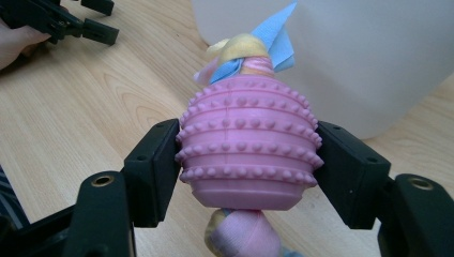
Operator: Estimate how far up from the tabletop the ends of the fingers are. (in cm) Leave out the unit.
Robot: 10.4
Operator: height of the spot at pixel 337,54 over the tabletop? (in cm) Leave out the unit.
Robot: 8.7
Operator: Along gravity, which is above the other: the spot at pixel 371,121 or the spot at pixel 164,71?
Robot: spot at pixel 371,121
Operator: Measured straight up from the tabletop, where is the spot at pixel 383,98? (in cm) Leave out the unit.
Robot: 6.8
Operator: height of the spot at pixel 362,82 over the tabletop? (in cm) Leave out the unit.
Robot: 7.4
